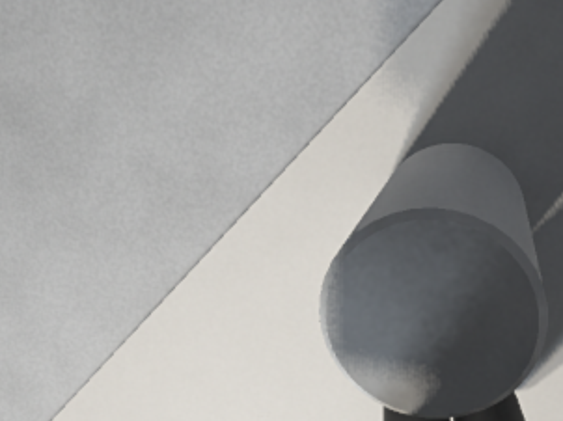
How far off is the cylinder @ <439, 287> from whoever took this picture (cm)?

6.4

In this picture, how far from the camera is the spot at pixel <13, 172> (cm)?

12.9

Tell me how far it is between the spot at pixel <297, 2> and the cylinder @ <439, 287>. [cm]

6.0

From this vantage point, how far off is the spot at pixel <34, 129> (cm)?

12.6

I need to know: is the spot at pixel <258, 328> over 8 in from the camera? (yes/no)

No.

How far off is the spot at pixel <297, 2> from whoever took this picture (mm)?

106

